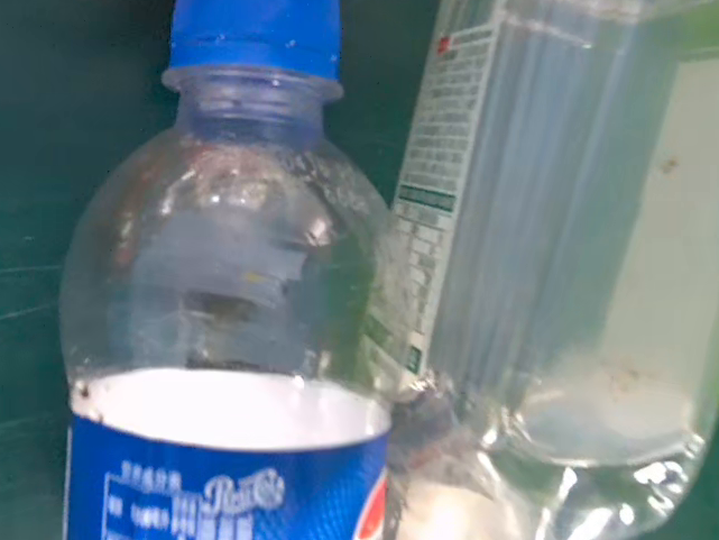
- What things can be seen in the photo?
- Two clear plastic bottles are in view against a dark green surface, one with a blue label and one with a white and green label.
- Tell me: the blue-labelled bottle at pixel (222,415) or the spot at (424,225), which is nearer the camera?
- The blue-labelled bottle at pixel (222,415).
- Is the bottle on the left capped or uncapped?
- Capped
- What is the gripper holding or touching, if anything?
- No gripper is visible in the photo, so nothing can be seen being held or touched by one.
